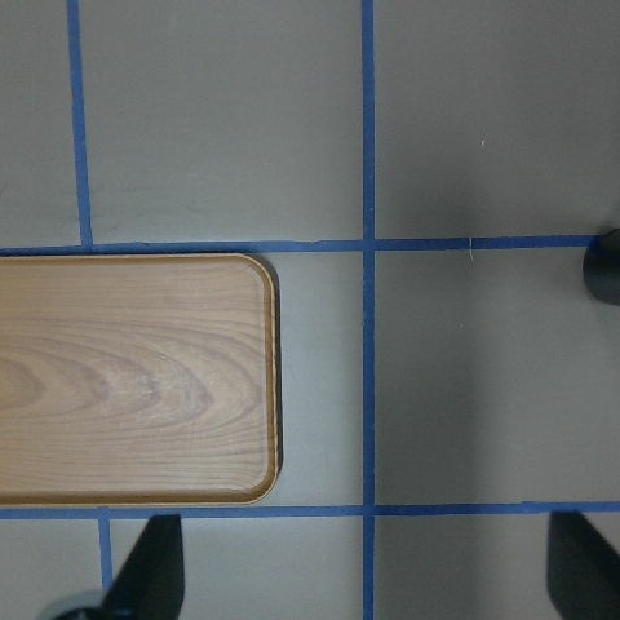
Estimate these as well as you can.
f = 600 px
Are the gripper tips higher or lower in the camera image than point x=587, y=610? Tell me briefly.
The gripper tips are higher in the camera image.
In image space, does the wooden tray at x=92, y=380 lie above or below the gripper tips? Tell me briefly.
In the photo, the wooden tray at x=92, y=380 is above the gripper tips.
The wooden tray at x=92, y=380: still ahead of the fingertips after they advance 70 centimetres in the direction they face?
no
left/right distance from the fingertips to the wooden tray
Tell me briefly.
Looks like 20.9 centimetres to the left.
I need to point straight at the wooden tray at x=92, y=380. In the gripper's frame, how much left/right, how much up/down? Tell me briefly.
Move 20.9 centimetres to the left and 4.2 centimetres down.
